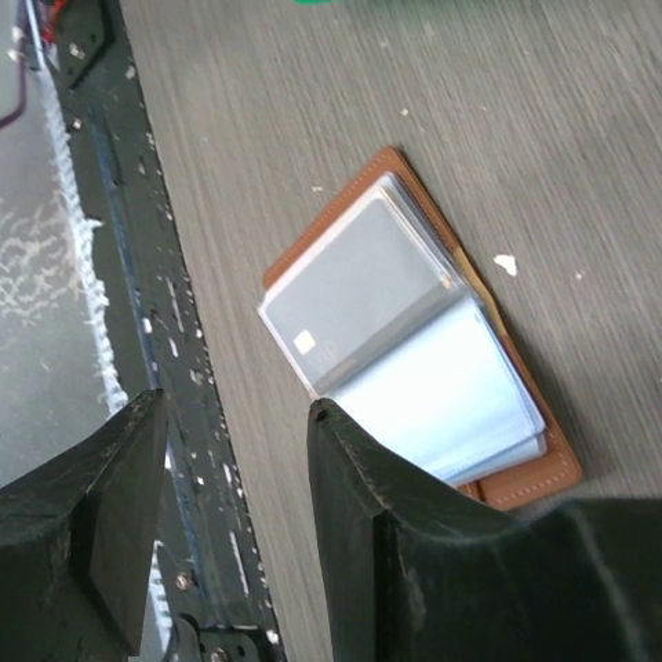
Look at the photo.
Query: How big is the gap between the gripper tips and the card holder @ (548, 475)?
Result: 12.7 cm.
